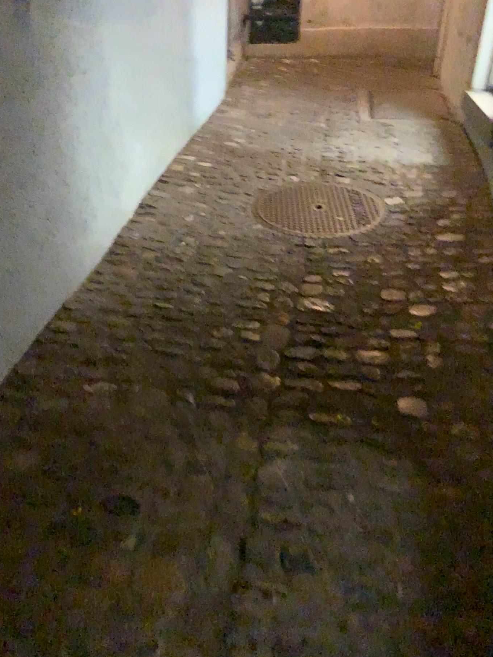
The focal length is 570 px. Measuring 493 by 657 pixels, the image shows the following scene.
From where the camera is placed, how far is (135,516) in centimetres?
145

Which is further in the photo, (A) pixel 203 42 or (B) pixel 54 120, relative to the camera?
(A) pixel 203 42

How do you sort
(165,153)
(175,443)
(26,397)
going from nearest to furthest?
(175,443)
(26,397)
(165,153)

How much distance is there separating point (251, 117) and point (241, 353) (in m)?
2.97

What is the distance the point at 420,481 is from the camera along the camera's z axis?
5.03 ft

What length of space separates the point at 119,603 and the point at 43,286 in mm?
1170

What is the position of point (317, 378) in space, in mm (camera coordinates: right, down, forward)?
(234, 165, 1902)

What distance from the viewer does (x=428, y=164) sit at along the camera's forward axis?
3603 mm

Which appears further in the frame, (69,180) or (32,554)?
(69,180)

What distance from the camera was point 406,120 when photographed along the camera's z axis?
4.43 m

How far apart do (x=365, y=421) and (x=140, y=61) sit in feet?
7.21

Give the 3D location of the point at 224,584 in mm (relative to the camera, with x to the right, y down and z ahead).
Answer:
(-49, 580, 1308)

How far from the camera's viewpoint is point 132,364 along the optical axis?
1.93 metres

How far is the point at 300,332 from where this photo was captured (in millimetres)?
2124

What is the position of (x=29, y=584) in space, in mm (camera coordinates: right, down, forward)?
(-489, 577, 1301)

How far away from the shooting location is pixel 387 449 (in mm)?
1637

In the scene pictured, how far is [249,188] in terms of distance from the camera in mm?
3298

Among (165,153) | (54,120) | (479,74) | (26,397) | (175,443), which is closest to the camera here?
(175,443)

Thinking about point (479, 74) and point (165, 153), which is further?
point (479, 74)

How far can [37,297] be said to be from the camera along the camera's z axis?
2.01 m

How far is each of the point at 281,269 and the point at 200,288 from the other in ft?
1.29

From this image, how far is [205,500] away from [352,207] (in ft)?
6.74

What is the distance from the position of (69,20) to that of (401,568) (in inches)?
84.1
